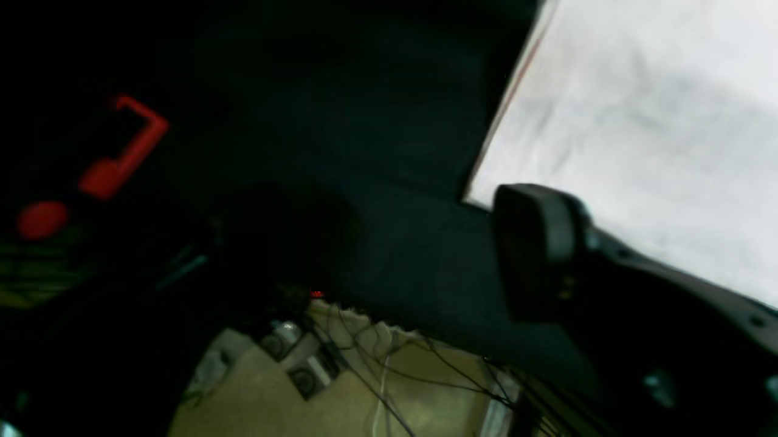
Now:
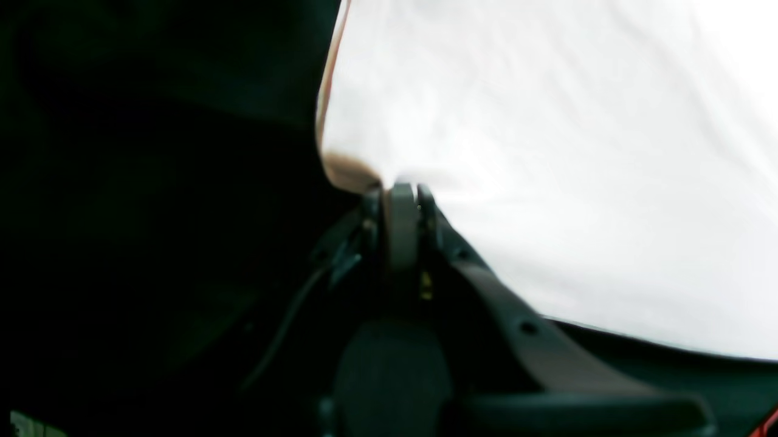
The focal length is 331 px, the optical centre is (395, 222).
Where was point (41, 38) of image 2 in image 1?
out of view
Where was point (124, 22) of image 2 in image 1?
out of view
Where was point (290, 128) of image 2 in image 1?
[497, 24]
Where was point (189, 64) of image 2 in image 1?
out of view
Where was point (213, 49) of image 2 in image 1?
out of view
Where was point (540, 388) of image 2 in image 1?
on the gripper
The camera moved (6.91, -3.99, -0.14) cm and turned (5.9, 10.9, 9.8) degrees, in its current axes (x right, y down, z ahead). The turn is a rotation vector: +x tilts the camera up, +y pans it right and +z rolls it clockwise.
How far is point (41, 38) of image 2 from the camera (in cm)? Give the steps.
In image 1: out of view, so can't triangulate
Depth by eye ≈ 18.4 cm
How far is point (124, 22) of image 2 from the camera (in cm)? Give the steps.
In image 1: out of view, so can't triangulate
Depth by eye ≈ 20.1 cm
